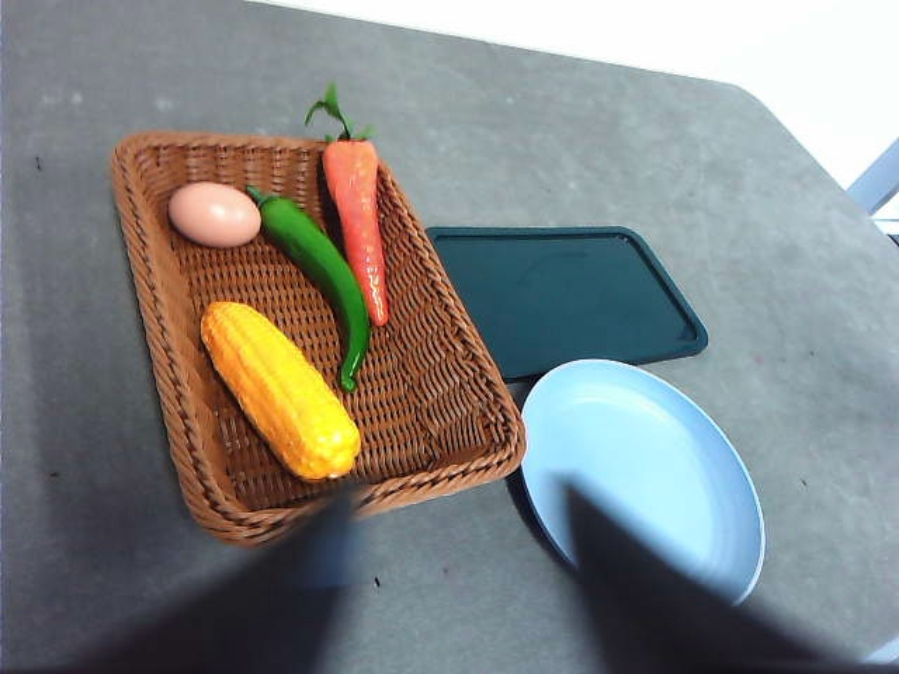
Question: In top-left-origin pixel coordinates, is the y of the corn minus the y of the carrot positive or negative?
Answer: Positive

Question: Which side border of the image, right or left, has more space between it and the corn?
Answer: Right

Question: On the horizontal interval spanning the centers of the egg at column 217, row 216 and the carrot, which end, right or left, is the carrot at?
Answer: Right

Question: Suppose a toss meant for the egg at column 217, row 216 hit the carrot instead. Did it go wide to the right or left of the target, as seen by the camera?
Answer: Right

